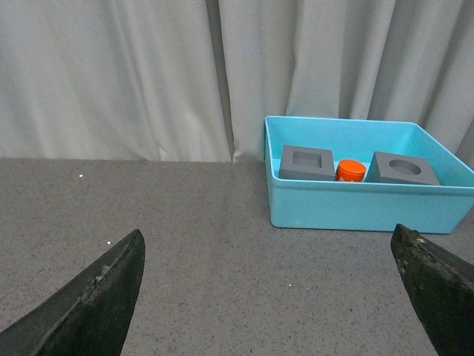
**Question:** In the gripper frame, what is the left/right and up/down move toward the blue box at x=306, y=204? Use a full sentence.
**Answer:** The sideways and vertical offset from the gripper's axis to the blue box at x=306, y=204 is 9.8 cm right and 18.9 cm down.

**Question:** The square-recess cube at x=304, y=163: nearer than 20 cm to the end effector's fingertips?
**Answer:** no

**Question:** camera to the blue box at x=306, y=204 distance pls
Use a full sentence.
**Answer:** In this image, the depth of the blue box at x=306, y=204 is roughly 45.3 cm.

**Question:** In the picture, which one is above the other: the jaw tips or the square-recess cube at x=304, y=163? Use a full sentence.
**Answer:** The square-recess cube at x=304, y=163 appears above the jaw tips in the picture.

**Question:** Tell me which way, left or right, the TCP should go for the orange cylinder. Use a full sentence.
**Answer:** Compared with the jaws, the orange cylinder is off to the right.

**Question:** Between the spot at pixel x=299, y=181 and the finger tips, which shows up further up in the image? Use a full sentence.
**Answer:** In the image, the spot at pixel x=299, y=181 appears further up.

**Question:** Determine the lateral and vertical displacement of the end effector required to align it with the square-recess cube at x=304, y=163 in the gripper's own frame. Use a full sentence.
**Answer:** In the gripper's own frame, pointing the fingers straight at the square-recess cube at x=304, y=163 calls for a shift of 10.7 cm right and 16.2 cm down.

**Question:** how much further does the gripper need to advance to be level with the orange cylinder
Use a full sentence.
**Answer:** Counting only the direction the gripper points, the orange cylinder is ahead of the jaw tips by 36.1 cm.

